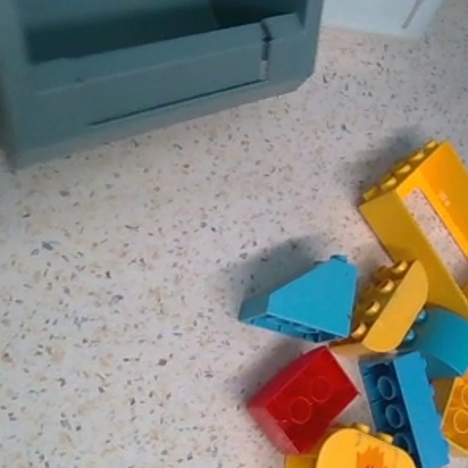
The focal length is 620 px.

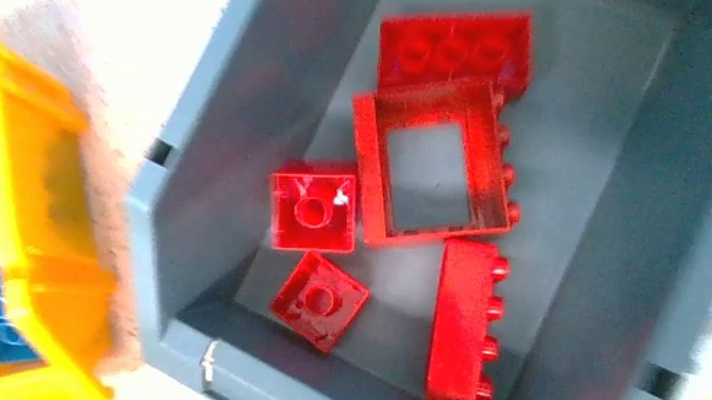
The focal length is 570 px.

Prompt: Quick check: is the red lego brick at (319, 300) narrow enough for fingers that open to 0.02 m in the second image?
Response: No

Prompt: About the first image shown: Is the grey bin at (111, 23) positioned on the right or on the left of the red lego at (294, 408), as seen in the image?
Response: Left

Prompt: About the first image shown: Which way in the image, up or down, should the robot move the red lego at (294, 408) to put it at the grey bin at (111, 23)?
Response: Up

